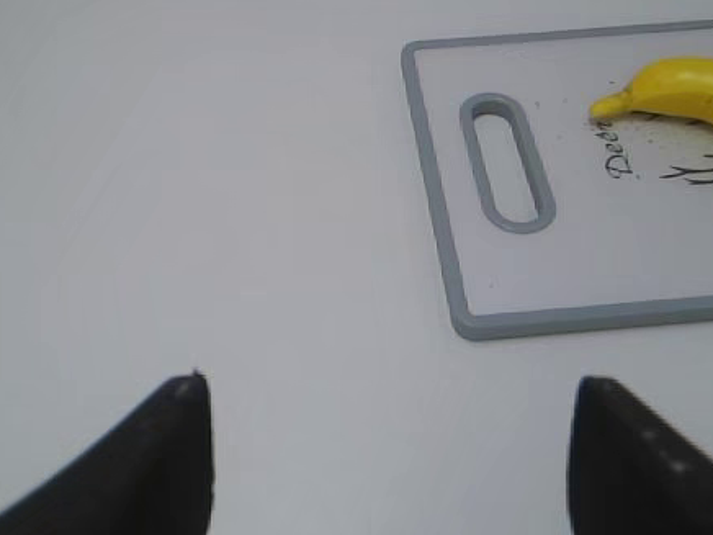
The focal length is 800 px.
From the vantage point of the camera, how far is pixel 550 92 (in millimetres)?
493

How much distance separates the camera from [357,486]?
353mm

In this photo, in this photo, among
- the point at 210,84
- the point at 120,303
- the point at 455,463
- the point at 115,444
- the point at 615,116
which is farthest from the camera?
the point at 210,84

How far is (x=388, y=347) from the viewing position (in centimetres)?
39.3

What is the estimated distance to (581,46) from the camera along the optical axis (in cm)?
51.9

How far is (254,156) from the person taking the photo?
18.61 inches

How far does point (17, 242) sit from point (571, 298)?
0.964ft

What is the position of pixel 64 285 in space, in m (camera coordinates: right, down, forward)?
(-0.150, 0.009, 0.421)

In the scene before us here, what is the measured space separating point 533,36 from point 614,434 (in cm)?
46.8

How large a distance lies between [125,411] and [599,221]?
25.9 cm

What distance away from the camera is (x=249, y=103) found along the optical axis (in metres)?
0.500

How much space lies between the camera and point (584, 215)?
43.3 cm

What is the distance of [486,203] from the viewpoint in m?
0.438

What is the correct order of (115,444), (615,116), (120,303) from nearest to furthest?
(115,444) → (120,303) → (615,116)

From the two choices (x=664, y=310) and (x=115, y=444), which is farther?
(x=664, y=310)

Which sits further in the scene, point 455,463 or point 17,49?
point 17,49

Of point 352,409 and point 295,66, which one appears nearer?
point 352,409

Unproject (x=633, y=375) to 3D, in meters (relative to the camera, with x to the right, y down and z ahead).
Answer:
(0.131, 0.051, 0.381)

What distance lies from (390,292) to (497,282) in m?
0.055

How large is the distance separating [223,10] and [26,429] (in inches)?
12.46

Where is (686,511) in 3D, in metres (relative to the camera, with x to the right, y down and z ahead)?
(0.033, 0.024, 0.082)

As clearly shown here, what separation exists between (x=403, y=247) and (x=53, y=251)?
18.7cm

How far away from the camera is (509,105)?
48.4cm
